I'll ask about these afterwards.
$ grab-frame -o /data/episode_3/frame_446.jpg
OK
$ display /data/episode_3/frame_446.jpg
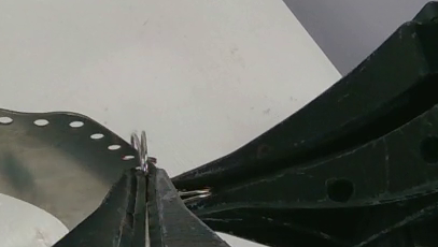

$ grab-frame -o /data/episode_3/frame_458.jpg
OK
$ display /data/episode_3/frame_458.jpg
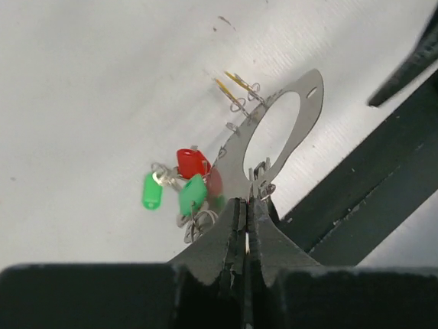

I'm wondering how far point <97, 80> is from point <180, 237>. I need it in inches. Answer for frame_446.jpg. About 17.3 in
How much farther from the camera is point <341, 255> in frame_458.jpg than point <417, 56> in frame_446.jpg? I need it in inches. 12.0 in
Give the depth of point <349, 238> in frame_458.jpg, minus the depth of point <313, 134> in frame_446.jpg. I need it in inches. 11.1 in
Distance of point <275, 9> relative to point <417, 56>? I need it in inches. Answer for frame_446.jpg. About 25.6 in
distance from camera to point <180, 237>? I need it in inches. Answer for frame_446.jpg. About 3.5 in
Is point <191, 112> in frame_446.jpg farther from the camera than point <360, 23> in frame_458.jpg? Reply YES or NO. YES
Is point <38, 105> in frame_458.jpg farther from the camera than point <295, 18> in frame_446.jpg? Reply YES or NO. NO
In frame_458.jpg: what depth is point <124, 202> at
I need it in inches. About 17.1 in
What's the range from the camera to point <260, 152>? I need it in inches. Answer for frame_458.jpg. About 16.8 in
